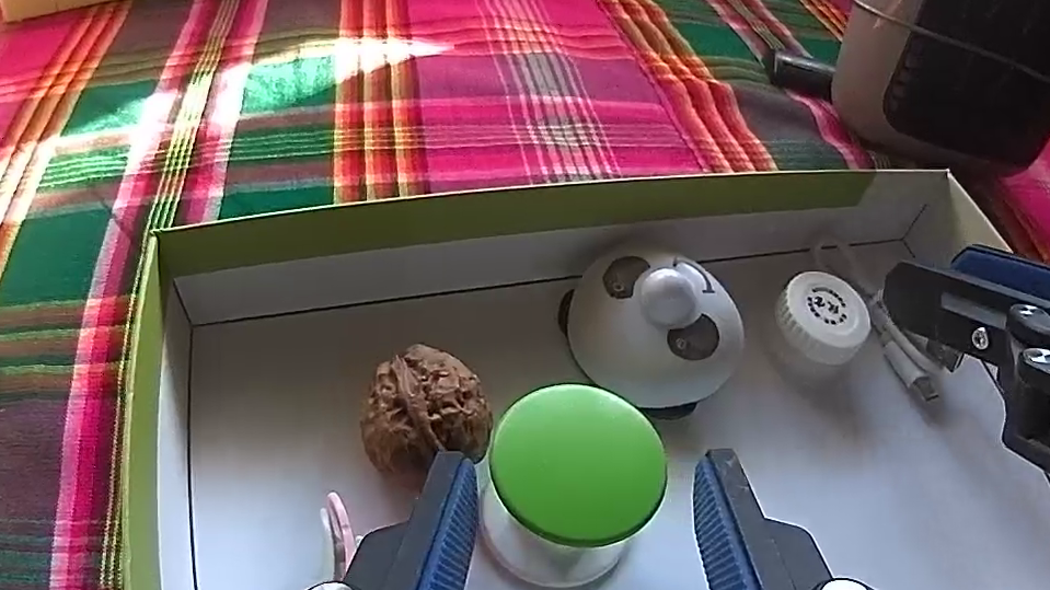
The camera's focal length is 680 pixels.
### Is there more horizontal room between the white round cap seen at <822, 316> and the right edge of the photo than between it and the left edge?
No

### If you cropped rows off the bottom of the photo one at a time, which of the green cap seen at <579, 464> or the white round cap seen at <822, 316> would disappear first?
The green cap

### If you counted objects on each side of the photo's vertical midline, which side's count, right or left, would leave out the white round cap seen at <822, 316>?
Left

